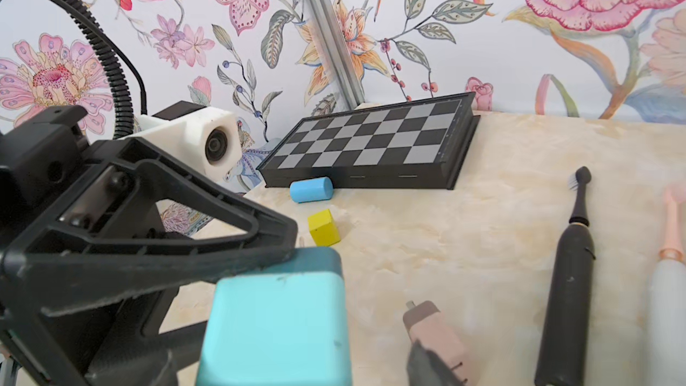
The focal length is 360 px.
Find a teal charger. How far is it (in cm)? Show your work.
Pixel: (277, 353)
Endpoints: (203, 345), (347, 340)
Size in pixels = sqrt((347 - 203)^2 + (345 - 340)^2) = 144 px
True size ≈ 3.9 cm
Depth = focal length * true size / size in pixels = 360 * 3.9 / 144 = 9.8 cm
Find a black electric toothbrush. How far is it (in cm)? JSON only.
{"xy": [565, 330], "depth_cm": 23.9}
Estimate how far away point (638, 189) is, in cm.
32.3
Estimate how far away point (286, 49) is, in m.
0.71
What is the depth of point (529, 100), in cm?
49.5
